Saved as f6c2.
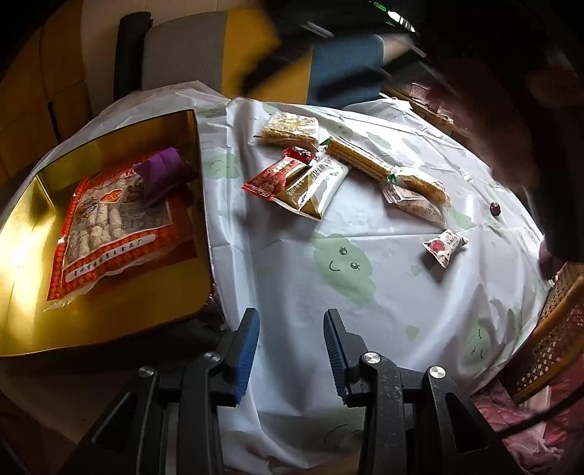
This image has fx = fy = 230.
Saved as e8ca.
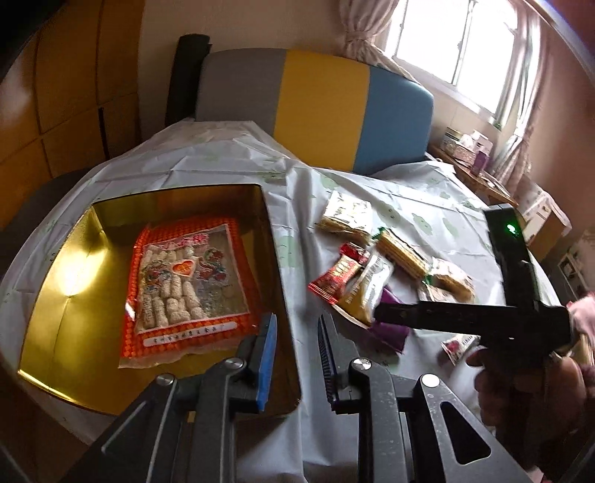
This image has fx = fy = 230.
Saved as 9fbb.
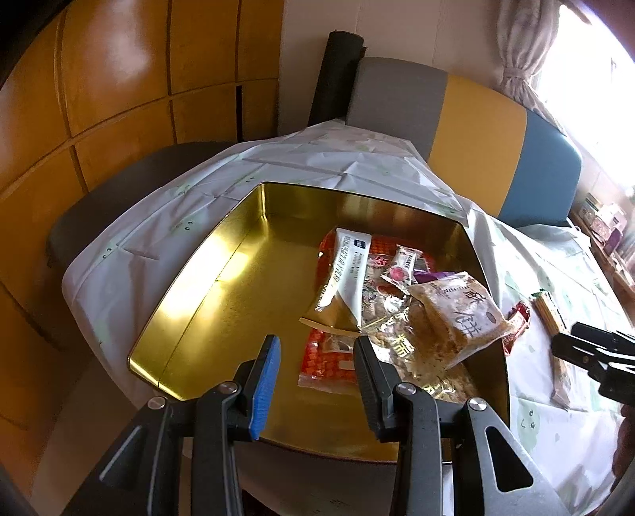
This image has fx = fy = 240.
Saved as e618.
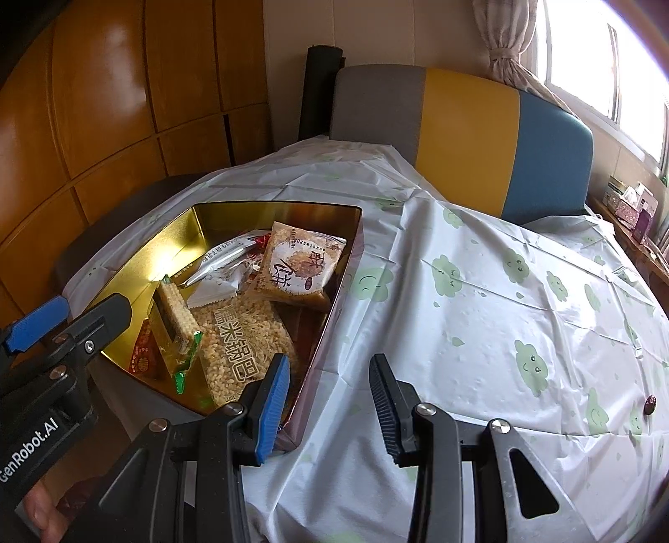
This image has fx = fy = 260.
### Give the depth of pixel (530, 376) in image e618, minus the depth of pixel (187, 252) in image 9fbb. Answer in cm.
-7.7cm

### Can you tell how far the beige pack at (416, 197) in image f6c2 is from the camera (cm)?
around 22.8cm

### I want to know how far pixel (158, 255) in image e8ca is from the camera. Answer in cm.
around 22.9cm

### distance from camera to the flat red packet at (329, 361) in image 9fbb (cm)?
around 17.8cm

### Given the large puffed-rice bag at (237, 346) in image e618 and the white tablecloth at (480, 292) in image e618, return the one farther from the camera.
the white tablecloth

